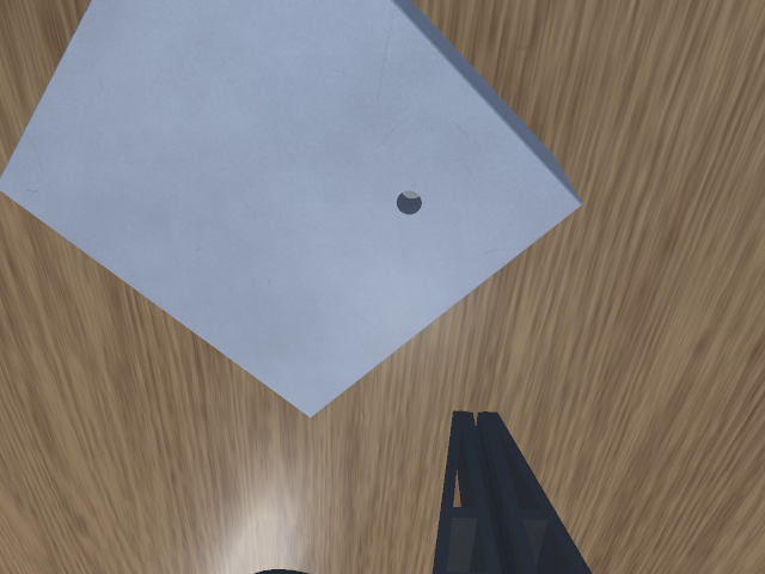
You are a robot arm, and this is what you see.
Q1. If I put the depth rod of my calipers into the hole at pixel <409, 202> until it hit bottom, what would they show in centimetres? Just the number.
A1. 1.4

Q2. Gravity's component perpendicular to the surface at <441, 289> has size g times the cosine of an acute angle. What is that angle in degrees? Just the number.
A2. 0

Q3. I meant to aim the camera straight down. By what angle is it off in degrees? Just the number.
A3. 31

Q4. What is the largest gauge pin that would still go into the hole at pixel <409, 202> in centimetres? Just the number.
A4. 0.8

